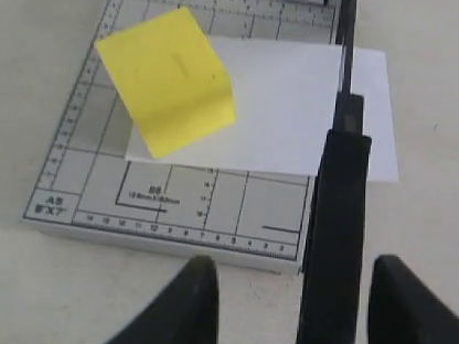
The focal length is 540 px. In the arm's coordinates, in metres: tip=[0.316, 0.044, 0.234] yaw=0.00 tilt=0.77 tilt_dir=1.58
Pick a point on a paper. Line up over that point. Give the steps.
Paper: pixel (169, 75)
Spot straight below the gripper: (293, 320)
Gap right in the picture ≈ -0.074 m
Gap up in the picture ≈ 0.148 m
Picture right, in the arm's axes = (cos(yaw), sin(yaw)) = (cos(0.00), sin(0.00)) = (1.000, 0.000)
Picture up, in the arm's axes = (-sin(yaw), cos(yaw)) = (0.000, 1.000)
Move = gap right × picture right + gap up × picture up = -0.074 × (1.000, 0.000) + 0.148 × (0.000, 1.000) = (-0.074, 0.148) m
New position = tip + move = (0.316, 0.044) + (-0.074, 0.148) = (0.242, 0.192) m
Distance to move = √((-0.074)² + 0.148²) = 0.165 m
Lined up to begin with (within 0.02 m)? 0.165 ≥ 0.02, so no
